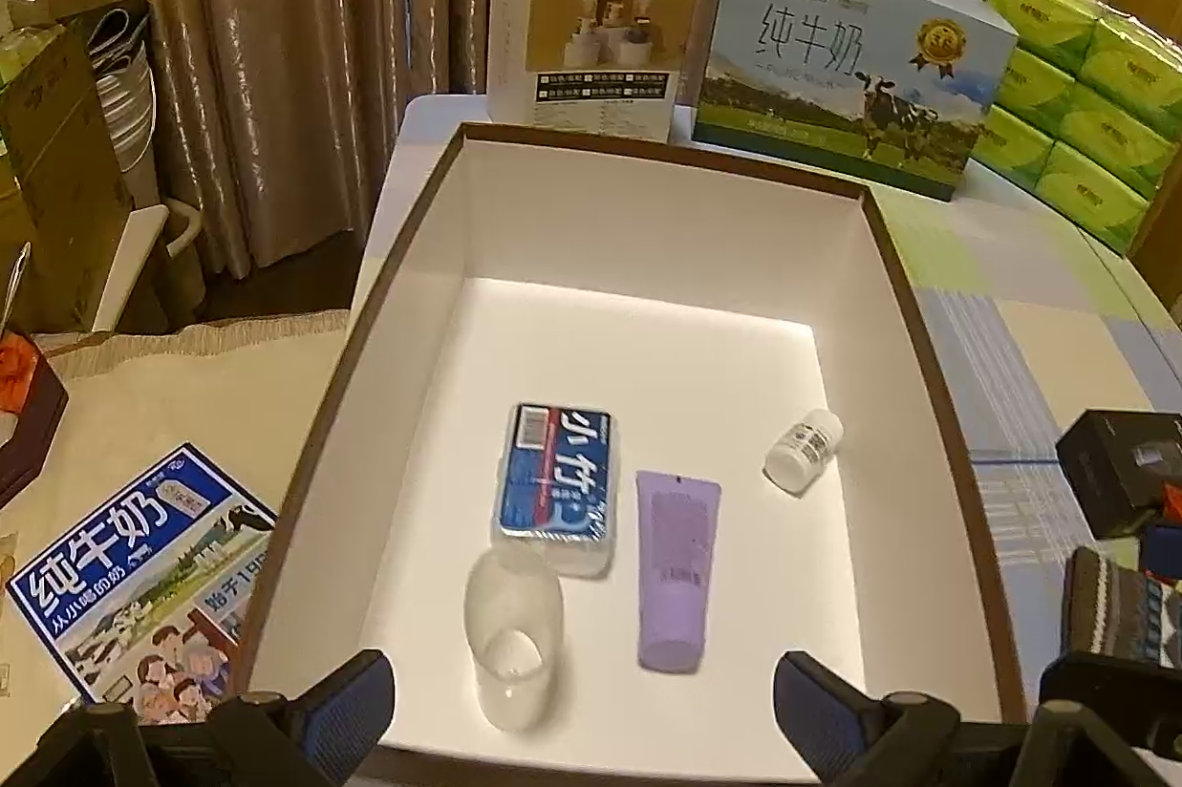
Is the strip of image to the left of the small white bottle near [803, 446] wider than the strip to its right? Yes
Rotate the picture so its right edge becomes the top. Is the small white bottle near [803, 446] now below or above the blue-and-white tissue packet near [557, 486]? Above
